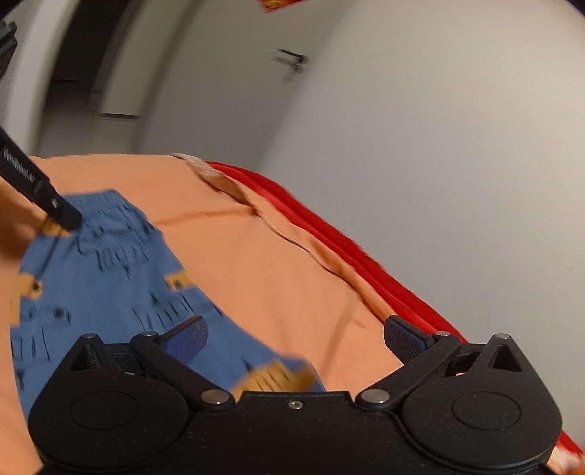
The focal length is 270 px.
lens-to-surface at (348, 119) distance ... 125.5 centimetres
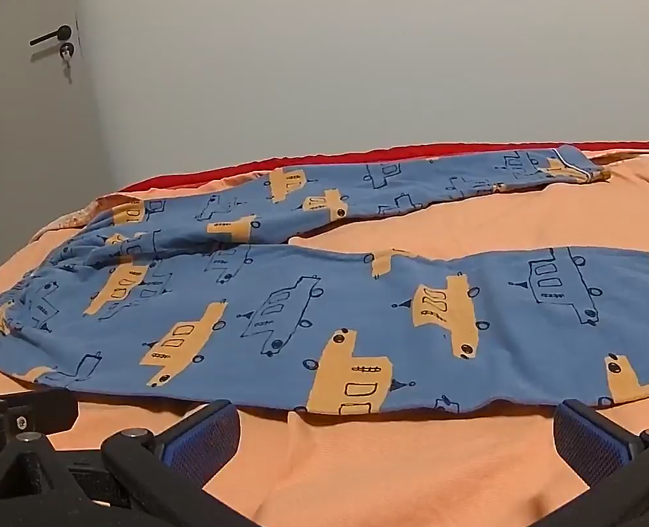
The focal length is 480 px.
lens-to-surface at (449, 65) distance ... 137.4 centimetres
